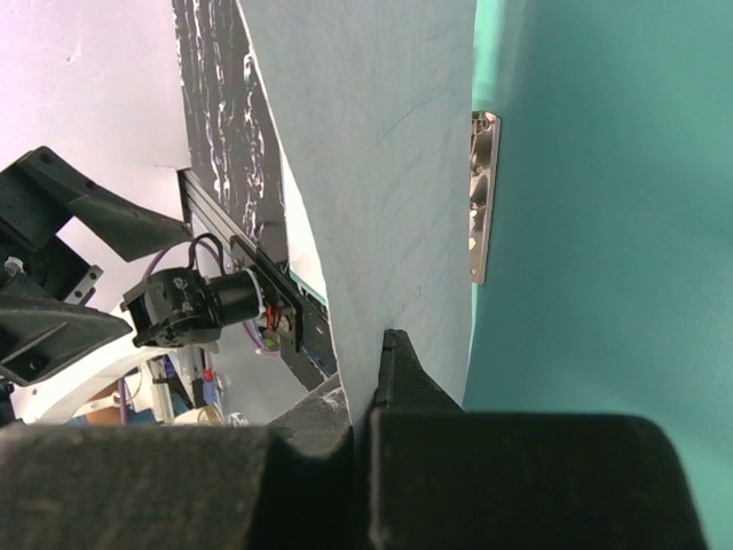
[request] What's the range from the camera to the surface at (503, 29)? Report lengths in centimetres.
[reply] About 24.1 centimetres.
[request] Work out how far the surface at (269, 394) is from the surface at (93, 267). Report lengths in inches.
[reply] About 15.8 inches.
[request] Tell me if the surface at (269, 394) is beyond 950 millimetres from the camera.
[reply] Nope.
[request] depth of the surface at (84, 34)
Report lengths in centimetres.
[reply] About 68.4 centimetres.
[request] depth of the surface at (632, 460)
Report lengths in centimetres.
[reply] About 3.0 centimetres.
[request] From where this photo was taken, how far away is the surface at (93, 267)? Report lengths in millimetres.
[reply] About 407 millimetres.
